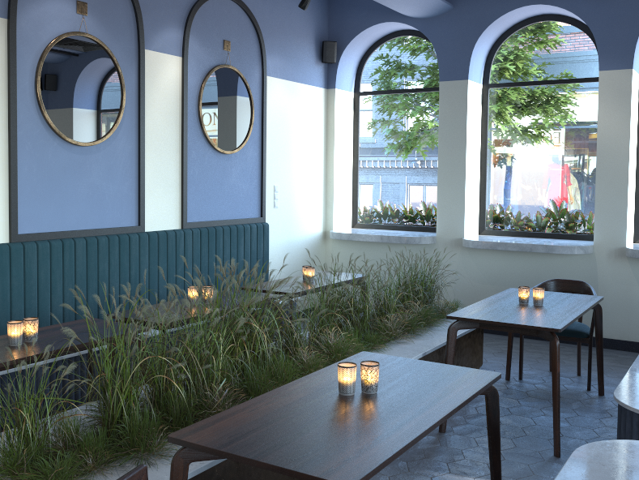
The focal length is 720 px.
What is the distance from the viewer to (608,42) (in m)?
6.94

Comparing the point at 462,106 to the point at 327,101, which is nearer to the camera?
the point at 462,106

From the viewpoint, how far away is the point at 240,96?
7.04 meters

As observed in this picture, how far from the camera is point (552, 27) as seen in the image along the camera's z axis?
7.66 meters

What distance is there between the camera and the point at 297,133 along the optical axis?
26.3ft

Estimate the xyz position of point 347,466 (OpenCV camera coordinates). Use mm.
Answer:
(82, 682, 2196)

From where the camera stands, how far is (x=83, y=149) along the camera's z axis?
5403mm

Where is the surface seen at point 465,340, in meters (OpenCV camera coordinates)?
(1.13, 0.78, 5.66)

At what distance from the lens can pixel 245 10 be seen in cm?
702

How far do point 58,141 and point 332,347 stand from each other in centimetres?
253

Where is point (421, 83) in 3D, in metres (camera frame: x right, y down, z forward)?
(1.20, -1.83, 8.45)

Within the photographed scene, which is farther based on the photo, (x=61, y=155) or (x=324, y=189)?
(x=324, y=189)

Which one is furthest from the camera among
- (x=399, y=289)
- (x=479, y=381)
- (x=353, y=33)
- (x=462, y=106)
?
(x=353, y=33)

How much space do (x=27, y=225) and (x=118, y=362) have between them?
246 centimetres

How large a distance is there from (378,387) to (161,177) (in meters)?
3.71

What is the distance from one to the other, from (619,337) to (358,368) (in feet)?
15.3

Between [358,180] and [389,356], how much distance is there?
555cm

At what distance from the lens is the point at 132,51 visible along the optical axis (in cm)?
577

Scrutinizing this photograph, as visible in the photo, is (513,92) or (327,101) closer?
(513,92)

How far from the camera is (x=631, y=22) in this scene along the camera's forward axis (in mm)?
6824

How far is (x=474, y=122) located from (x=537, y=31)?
1.15 meters

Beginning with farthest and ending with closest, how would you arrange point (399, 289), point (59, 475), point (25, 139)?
point (399, 289) > point (25, 139) > point (59, 475)

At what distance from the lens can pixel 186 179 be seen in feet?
21.0
